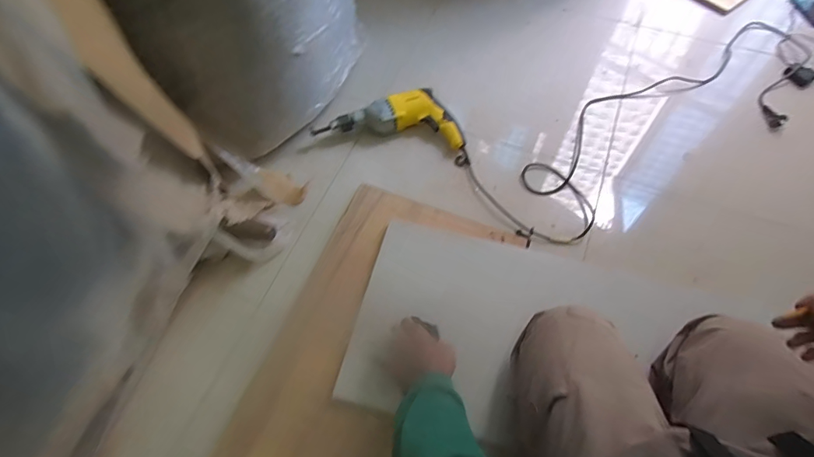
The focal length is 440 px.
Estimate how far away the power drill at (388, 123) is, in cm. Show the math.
Edges: (312, 130), (467, 162)
Real span ≈ 39.2 cm
Apparent span = sqrt((467 - 312)^2 + (162 - 130)^2) = 158 px
Distance from the camera = focal length * real span / apparent span = 440 * 39.2 / 158 = 109.2 cm
